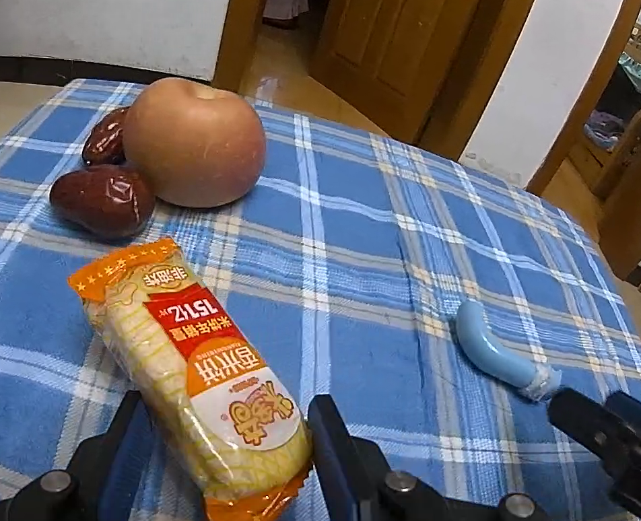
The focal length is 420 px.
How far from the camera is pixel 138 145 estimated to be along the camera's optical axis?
7.02 inches

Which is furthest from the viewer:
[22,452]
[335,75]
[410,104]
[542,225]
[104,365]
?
[335,75]

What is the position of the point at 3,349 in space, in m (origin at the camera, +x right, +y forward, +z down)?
(-0.121, 0.122, 0.033)

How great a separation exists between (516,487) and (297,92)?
2.000 metres

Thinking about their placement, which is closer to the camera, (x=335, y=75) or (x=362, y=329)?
(x=362, y=329)

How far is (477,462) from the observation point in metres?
0.162

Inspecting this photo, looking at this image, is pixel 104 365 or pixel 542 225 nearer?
pixel 104 365

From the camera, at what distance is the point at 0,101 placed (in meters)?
1.176

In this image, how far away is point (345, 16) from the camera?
6.060 feet

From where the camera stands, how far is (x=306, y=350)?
174 mm

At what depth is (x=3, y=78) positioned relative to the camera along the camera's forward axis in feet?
4.169

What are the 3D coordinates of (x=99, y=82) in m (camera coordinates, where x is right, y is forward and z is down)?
(-0.183, 0.300, -0.161)

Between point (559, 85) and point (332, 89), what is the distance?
1164 millimetres

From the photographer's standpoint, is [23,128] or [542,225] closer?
[23,128]

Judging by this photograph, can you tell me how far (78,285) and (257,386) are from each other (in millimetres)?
63

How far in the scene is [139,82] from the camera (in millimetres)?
1374

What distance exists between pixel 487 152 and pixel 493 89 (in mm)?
274

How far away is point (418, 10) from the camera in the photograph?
152.8cm

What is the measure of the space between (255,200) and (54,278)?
0.119 metres

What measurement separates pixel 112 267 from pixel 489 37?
153.8 cm

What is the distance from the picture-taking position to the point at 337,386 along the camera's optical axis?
16.7 cm

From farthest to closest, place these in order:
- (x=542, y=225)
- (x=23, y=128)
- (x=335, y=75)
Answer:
(x=335, y=75)
(x=542, y=225)
(x=23, y=128)

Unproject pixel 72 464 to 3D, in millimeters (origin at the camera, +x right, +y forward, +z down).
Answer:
(-52, 70, 44)
